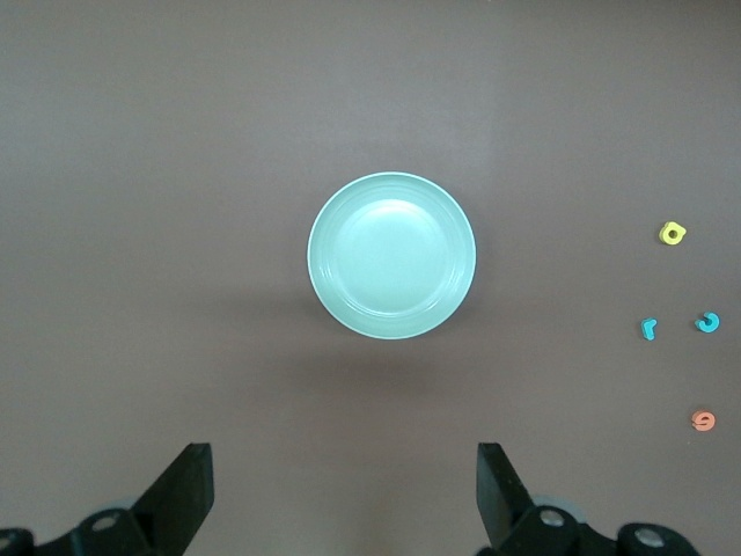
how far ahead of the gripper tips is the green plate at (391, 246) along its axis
38.8 centimeters.
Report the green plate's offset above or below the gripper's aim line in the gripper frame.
7.3 centimeters up.
